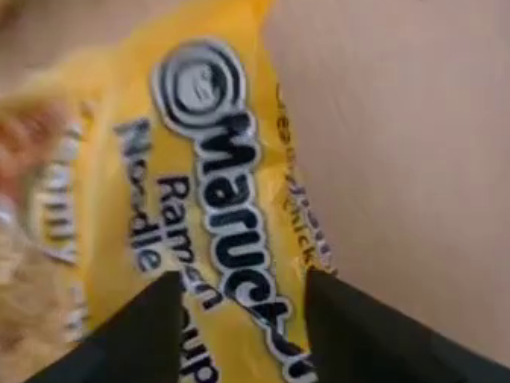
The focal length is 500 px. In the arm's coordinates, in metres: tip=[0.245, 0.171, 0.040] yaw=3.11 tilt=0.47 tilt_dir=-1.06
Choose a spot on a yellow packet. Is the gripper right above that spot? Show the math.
Yellow packet: pixel (204, 201)
Spot straight below the gripper: (259, 293)
Gap right in the picture: about -0.014 m
Gap up in the picture: about 0.022 m
Picture right, in the arm's axes = (cos(yaw), sin(yaw)) = (cos(3.11), sin(3.11)) = (-1.000, 0.032)
Picture up, in the arm's axes = (-sin(yaw), cos(yaw)) = (-0.032, -1.000)
Move = gap right * picture right + gap up * picture up = -0.014 * (-1.000, 0.032) + 0.022 * (-0.032, -1.000) = (0.013, -0.022) m
Target = tip + move = (0.245, 0.171) + (0.013, -0.022) = (0.258, 0.149) m
Distance to move = sqrt(0.013^2 + (-0.022)^2) = 0.026 m
Lined up (within 0.02 m)? 0.026 >= 0.02, so no
